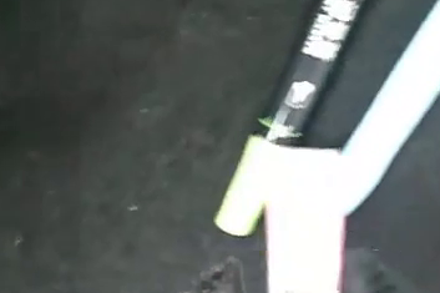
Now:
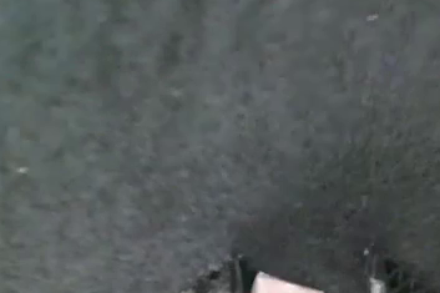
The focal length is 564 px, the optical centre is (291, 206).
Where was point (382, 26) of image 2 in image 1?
out of view
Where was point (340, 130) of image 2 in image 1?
out of view
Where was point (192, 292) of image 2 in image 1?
on the gripper
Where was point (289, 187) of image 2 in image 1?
out of view
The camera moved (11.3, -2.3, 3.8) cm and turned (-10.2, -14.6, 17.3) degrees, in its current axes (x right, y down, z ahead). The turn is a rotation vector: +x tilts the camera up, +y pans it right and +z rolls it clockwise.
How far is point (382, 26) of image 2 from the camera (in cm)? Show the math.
In image 1: out of view, so can't triangulate
Depth by eye: about 9.7 cm
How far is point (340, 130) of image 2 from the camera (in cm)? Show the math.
In image 1: out of view, so can't triangulate
Depth by eye: about 10.6 cm
